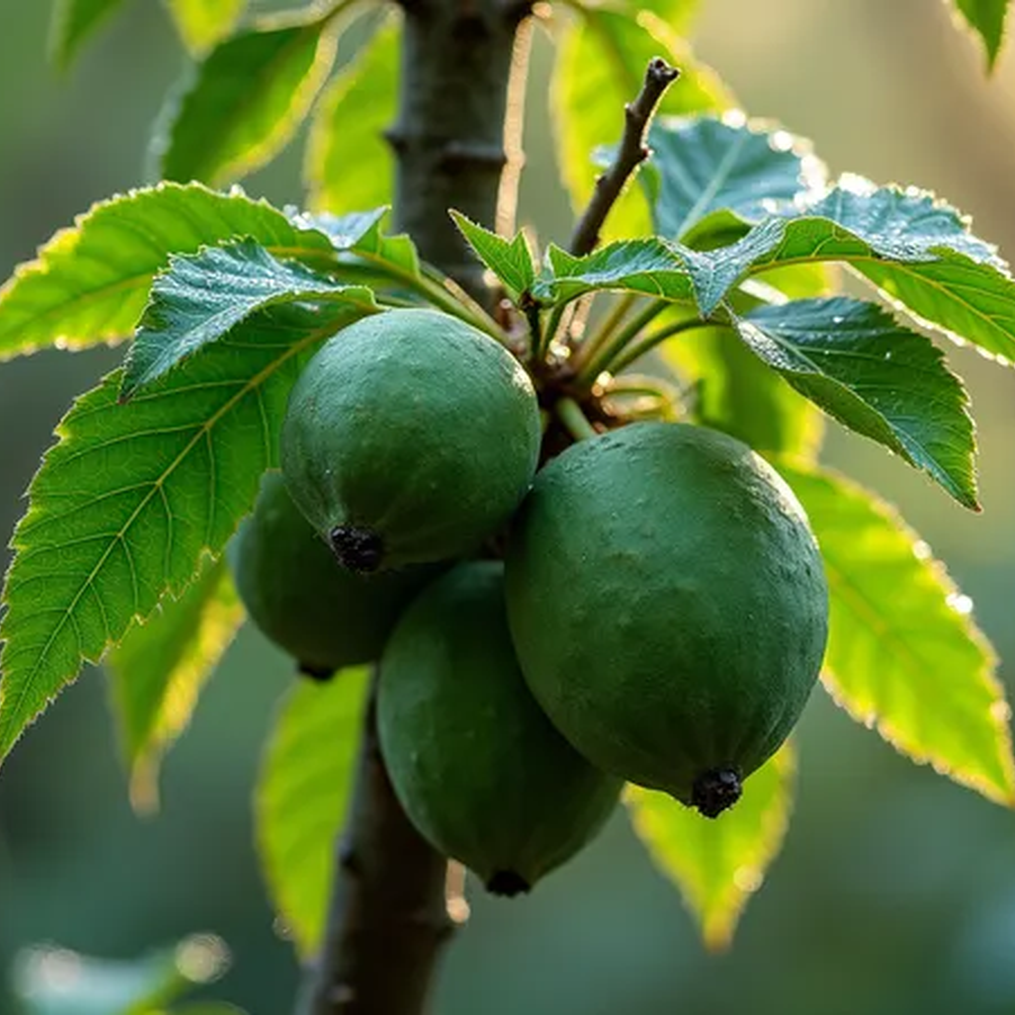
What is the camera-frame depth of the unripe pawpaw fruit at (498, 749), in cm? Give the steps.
Edges: (411, 602), (559, 867)
True size across the line of sight ≈ 5.3 cm
Size in pixels = sqrt((559 - 411)^2 + (867 - 602)^2) = 304 px
Focal length ≈ 5220 px
Distance from the camera = focal length * true size / size in pixels = 5220 * 5.3 / 304 = 91.0 cm
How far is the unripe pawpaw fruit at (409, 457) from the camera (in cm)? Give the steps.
Edges: (402, 308), (402, 568)
True size across the line of sight ≈ 4.4 cm
Size in pixels = 568 - 308 = 260 px
Distance from the camera = focal length * true size / size in pixels = 5220 * 4.4 / 260 = 88.3 cm
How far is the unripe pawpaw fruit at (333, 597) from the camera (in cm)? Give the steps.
Edges: (233, 535), (395, 624)
True size across the line of sight ≈ 3.3 cm
Size in pixels = sqrt((395 - 233)^2 + (624 - 535)^2) = 185 px
Distance from the camera = focal length * true size / size in pixels = 5220 * 3.3 / 185 = 93.1 cm
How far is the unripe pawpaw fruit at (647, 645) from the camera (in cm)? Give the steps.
Edges: (708, 427), (708, 818)
True size across the line of sight ≈ 6.6 cm
Size in pixels = 818 - 427 = 391 px
Distance from the camera = focal length * true size / size in pixels = 5220 * 6.6 / 391 = 88.1 cm
